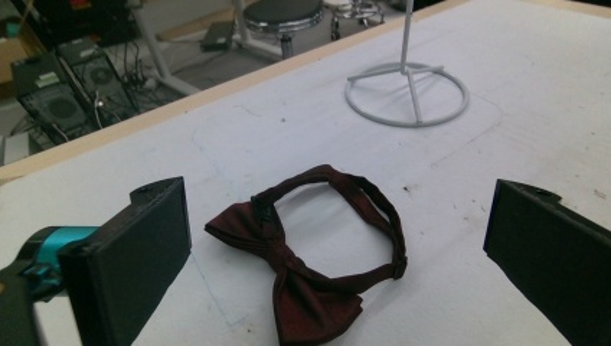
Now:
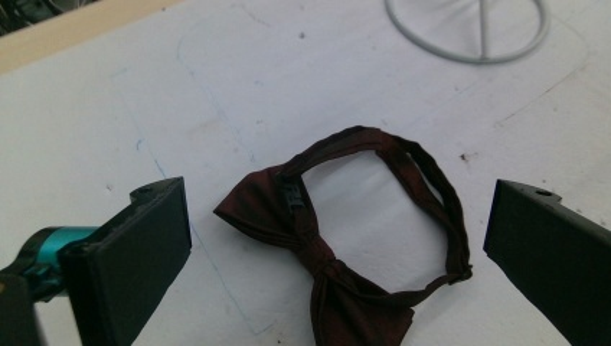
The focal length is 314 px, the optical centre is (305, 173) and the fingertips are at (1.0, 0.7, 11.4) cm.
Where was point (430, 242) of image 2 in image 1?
[378, 249]
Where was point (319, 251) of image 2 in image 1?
[281, 250]
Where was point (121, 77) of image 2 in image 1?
[150, 154]
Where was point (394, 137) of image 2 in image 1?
[345, 174]
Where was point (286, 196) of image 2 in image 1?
[258, 214]
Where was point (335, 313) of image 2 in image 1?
[291, 296]
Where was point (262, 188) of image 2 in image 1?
[243, 212]
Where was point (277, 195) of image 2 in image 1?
[253, 216]
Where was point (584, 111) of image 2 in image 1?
[502, 152]
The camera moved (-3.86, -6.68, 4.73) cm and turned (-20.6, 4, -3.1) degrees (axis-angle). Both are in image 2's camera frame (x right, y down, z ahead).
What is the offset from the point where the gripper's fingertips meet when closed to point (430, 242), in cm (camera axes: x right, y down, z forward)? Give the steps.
Match in image 1: (378, 249)
Lens distortion: small
Without the rotation = (378, 249) rotated by (20.6, -4, 3.1) degrees = (353, 137)
Shift in y = 137 - 242 = -105 px
Pixels from centre = 137 - 173 = -36 px
Depth = (focal length * move down - pixels from centre * move ahead) / shift = (314 * (-6.68) - (-36) * 4.73) / (-105) = (-2097.52 - (-170.28)) / (-105) = -1927.24 / (-105) = 18.4 cm
Right of the camera = (x - centre x) * depth / focal length = (430 - 305) * 18.4 / 314 = 7.3 cm
Down from the camera = (y - centre y) * depth / focal length = (242 - 173) * 18.4 / 314 = 4.0 cm
Offset = (right, down, depth) - fingertips = (7.3, 4.0, 18.4) - (1.0, 0.7, 11.4) = (6.3, 3.3, 7.0) cm
Would closing now pinch that exact spot? no
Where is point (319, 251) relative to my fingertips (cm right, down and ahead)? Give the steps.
Match in image 1: (281, 250)
Lens distortion: small
Without the rotation = (281, 250) rotated by (20.6, -4, 3.1) degrees = (258, 134)
Shift in y = 134 - 251 = -117 px
Pixels from centre = 134 - 173 = -39 px
Depth = (focal length * move down - pixels from centre * move ahead) / shift = (314 * (-6.68) - (-39) * 4.73) / (-117) = (-2097.52 - (-184.47)) / (-117) = -1913.05 / (-117) = 16.4 cm
Right of the camera = (x - centre x) * depth / focal length = (319 - 305) * 16.4 / 314 = 0.7 cm
Down from the camera = (y - centre y) * depth / focal length = (251 - 173) * 16.4 / 314 = 4.1 cm
Offset = (right, down, depth) - fingertips = (0.7, 4.1, 16.4) - (1.0, 0.7, 11.4) = (-0.3, 3.4, 5.0) cm
Would closing now pinch that exact spot? no
